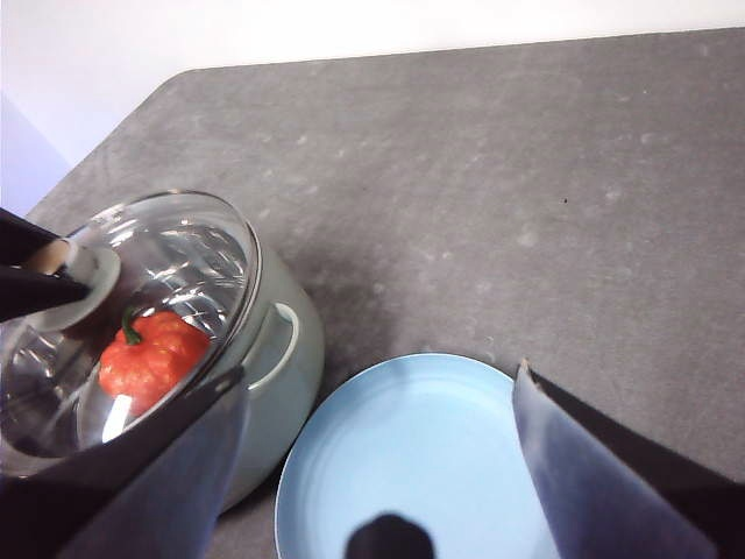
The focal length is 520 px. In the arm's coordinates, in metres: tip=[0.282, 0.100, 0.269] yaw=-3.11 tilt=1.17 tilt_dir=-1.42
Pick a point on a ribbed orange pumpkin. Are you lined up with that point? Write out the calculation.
Ribbed orange pumpkin: at (153, 360)
Going straight down, the gripper lands: below the image
Gap right in the image: about -0.210 m
Gap up in the image: about 0.150 m
Image right, in the arm's axes = (cos(yaw), sin(yaw)) = (cos(-3.11), sin(-3.11)) = (-1.000, -0.032)
Image up, in the arm's axes = (-sin(yaw), cos(yaw)) = (0.032, -1.000)
Move = gap right * image right + gap up * image up = -0.210 * (-1.000, -0.032) + 0.150 * (0.032, -1.000) = (0.215, -0.143) m
New position = tip + move = (0.282, 0.100) + (0.215, -0.143) = (0.497, -0.043) m
Length of the move = sqrt(0.215^2 + (-0.143)^2) = 0.258 m
Lined up (within 0.02 m)? 0.258 >= 0.02, so no
